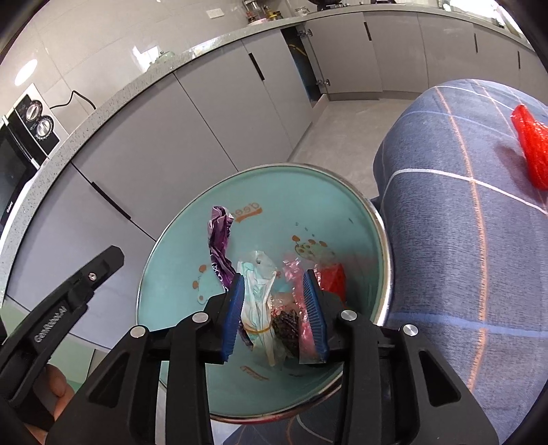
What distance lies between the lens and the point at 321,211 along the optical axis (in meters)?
0.210

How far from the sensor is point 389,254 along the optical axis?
0.106 meters

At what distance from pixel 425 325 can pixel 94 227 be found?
60.6cm

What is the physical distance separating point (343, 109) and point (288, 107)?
0.644 metres

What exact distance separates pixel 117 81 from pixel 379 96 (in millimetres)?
1760

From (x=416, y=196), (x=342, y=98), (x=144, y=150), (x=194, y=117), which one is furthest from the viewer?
(x=342, y=98)

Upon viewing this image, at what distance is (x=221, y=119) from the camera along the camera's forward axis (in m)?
0.677

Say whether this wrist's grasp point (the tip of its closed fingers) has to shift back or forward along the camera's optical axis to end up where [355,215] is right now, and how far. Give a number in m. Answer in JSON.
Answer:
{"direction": "forward", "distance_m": 0.024}

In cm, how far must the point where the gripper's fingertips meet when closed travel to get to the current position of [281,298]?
13.0

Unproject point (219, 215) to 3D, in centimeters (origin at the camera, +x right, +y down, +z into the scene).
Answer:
(-5.7, -1.0, 22.9)

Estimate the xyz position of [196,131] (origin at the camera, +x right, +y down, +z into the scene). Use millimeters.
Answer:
(-239, -301, 607)

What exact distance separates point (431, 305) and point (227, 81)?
0.848 m

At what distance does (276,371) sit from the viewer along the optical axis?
8.34 inches

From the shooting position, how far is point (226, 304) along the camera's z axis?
0.292ft

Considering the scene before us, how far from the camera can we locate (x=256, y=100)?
31.51 inches

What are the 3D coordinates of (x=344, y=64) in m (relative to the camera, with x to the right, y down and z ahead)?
(0.541, -1.190, 1.163)

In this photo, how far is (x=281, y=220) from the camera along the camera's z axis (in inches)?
10.34

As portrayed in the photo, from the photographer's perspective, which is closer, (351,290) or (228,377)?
(228,377)

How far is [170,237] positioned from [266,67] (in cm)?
96.1

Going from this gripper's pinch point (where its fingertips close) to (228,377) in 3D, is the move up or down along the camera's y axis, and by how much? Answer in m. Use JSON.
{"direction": "down", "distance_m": 0.121}

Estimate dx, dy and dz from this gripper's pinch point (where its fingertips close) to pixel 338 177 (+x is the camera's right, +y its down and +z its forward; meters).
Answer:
(0.052, -0.074, 0.029)

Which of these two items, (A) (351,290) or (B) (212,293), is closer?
(A) (351,290)

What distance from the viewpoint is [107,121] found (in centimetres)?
35.9

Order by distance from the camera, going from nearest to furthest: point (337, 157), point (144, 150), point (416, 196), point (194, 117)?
point (416, 196) → point (144, 150) → point (194, 117) → point (337, 157)

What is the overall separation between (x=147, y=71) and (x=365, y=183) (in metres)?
0.969

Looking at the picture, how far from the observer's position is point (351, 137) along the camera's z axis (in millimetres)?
1148
